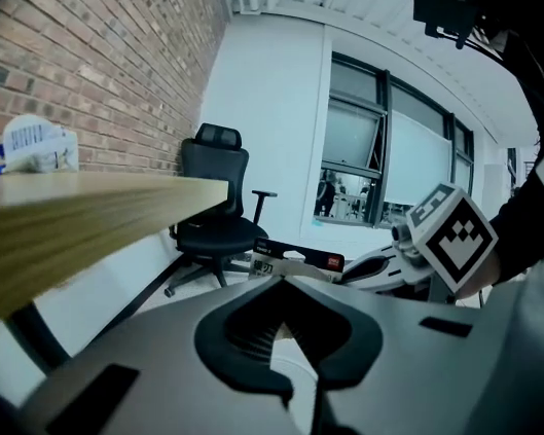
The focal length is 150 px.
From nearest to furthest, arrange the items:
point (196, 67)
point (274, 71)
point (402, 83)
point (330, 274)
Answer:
point (330, 274)
point (196, 67)
point (274, 71)
point (402, 83)

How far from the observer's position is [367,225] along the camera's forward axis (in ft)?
5.775

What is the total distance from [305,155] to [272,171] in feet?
1.085

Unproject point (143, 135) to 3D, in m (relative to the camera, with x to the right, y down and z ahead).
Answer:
(-0.688, -0.416, 0.622)

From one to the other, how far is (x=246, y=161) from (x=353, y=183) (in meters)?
1.357

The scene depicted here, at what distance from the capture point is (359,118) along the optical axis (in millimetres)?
1561

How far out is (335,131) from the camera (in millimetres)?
1599

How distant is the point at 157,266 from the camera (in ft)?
2.888

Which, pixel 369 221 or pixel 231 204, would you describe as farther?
pixel 369 221

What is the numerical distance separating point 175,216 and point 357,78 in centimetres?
260.0

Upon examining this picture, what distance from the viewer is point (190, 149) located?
97.3cm

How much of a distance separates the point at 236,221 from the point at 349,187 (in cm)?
145.6

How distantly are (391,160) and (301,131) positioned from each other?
1.352 meters

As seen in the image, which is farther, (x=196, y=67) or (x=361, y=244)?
(x=361, y=244)

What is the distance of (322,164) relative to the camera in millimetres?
1553

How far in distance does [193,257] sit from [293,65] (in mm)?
1984

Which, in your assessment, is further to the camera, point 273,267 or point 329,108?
point 329,108

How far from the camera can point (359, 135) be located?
161.7cm

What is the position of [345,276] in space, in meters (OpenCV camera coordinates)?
(0.095, 0.079, 0.189)

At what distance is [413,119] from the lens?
1.511 metres

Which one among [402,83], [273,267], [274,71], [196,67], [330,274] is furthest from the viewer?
[402,83]

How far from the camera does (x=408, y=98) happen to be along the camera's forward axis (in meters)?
1.466

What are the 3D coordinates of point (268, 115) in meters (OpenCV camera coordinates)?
(-0.034, -0.881, 1.181)
